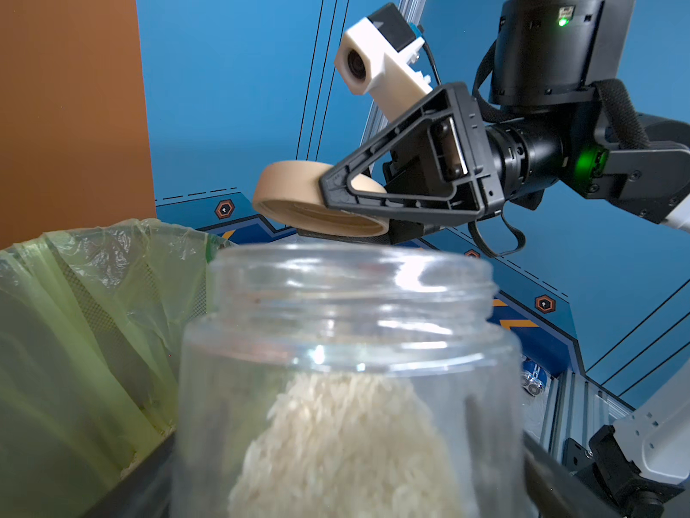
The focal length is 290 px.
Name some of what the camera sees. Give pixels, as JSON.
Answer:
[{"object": "clear jar", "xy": [348, 342]}]

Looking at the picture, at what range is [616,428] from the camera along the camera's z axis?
40.4 cm

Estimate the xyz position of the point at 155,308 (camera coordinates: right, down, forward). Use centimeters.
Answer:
(-19.6, 4.8, 30.2)

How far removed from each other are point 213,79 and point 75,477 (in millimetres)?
511

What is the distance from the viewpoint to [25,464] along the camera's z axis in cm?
20.5

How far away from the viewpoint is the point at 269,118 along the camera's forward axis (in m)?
0.603

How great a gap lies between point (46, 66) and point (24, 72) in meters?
0.021

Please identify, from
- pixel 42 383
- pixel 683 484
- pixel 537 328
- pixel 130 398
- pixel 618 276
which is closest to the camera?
pixel 42 383

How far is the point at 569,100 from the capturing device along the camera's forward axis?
0.179 m

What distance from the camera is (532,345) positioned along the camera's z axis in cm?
76.0

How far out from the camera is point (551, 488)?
62mm

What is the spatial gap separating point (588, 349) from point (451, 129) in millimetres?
795

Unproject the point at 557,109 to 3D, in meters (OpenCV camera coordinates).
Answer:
(0.142, -0.094, 0.190)

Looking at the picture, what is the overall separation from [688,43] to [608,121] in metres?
0.547

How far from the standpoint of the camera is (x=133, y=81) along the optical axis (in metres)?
0.407

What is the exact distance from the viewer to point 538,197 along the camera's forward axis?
213 millimetres

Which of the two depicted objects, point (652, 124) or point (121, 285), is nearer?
point (652, 124)

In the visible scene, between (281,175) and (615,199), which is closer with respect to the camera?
(281,175)
